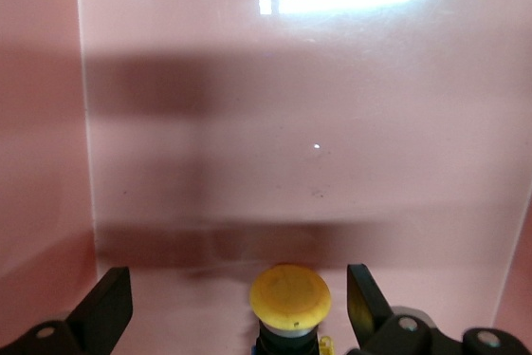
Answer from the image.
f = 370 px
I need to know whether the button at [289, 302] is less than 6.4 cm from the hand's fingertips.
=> Yes.
